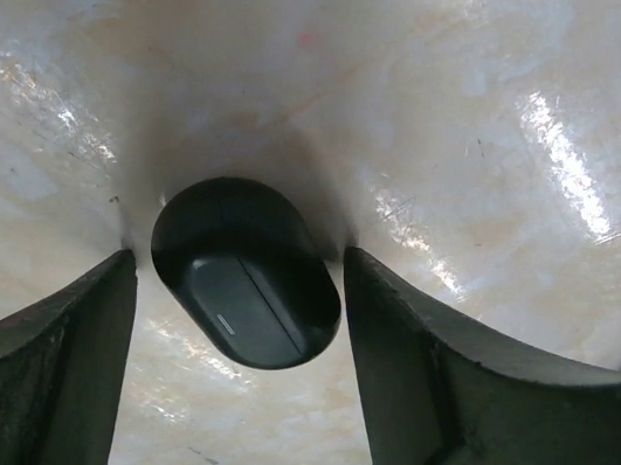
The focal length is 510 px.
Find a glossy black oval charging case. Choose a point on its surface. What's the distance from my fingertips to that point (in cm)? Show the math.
Where the fingertips would meet: at (240, 258), depth ≈ 14.9 cm
Glossy black oval charging case: at (237, 261), depth ≈ 12.1 cm
Ahead = object depth - fingertip depth = 12.1 - 14.9 = -2.8 cm
Right of the fingertips ≈ 0.0 cm
Down from the fingertips ≈ -0.3 cm
Distance = √(ahead² + right² + down²) = √((-2.8)² + 0.0² + (-0.3)²) = 2.8 cm
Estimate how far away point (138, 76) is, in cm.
11.5
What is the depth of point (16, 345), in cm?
8.0
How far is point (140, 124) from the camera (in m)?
0.123
